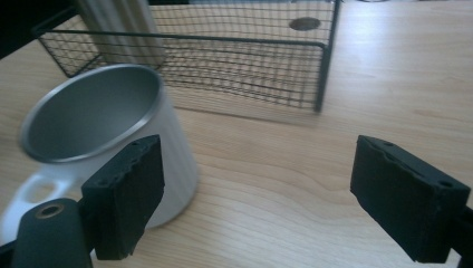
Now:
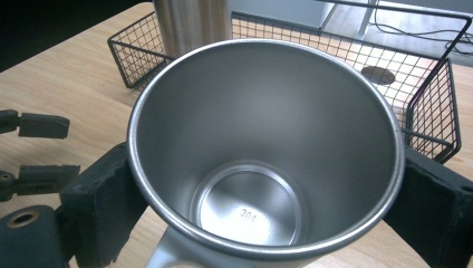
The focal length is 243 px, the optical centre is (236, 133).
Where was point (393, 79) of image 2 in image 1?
[318, 25]
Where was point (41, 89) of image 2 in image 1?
out of view
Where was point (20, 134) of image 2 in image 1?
out of view
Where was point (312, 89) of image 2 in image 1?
out of view
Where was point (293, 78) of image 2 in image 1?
out of view
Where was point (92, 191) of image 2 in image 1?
on the gripper
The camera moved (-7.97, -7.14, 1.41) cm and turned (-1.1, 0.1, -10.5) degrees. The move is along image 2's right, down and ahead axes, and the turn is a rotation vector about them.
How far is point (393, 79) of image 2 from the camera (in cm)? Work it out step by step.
Match in image 1: (318, 25)
Lens distortion: small
Corrected for the turn = (318, 25) rotated by (1.1, -0.1, 10.5) degrees = (337, 36)
Shift in x = 337 - 393 = -56 px
Pixels from centre = 337 - 236 = 101 px
Depth = (focal length * move right - pixels from centre * move ahead) / shift = (243 * (-7.97) - 101 * 1.41) / (-56) = (-1936.71 - 142.41) / (-56) = -2079.12 / (-56) = 37.1 cm
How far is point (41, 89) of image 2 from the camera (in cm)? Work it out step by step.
Match in image 1: out of view, so can't triangulate
Estimated depth ≈ 36.8 cm
